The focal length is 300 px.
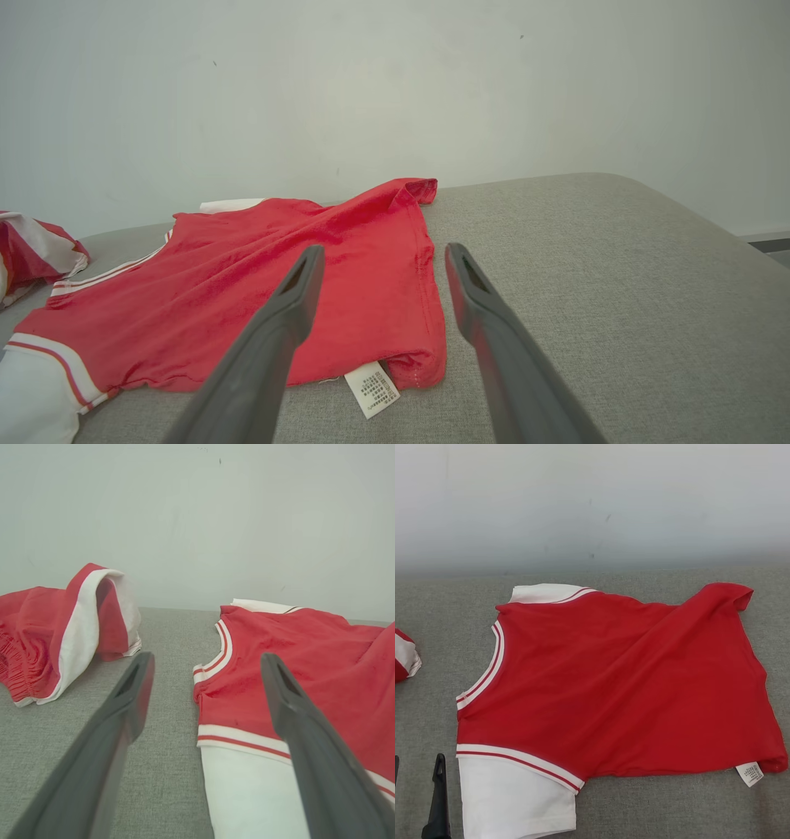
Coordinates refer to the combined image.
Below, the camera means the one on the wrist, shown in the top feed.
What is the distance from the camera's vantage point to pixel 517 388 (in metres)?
0.06

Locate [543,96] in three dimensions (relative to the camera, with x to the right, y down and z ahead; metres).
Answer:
(0.285, -0.236, 0.570)

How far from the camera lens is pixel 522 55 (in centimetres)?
54.0

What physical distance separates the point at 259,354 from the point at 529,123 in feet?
2.11

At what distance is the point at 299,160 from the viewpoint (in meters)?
0.65

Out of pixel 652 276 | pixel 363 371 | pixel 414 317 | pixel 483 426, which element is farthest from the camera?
pixel 652 276

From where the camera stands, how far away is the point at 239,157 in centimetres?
64.8

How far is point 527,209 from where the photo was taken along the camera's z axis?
37.7 cm

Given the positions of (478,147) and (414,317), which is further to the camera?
(478,147)

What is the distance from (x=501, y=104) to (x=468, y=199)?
0.27m

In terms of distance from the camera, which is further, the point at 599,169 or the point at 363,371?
the point at 599,169

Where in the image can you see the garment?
(278, 278)

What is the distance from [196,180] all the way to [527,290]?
28.10 inches

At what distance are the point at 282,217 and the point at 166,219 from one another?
1.653ft

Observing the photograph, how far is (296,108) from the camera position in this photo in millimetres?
599

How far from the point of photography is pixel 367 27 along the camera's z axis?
531 millimetres

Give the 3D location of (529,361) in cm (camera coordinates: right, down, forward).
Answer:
(2.9, 3.0, 6.4)

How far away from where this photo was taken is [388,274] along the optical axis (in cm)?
28.0
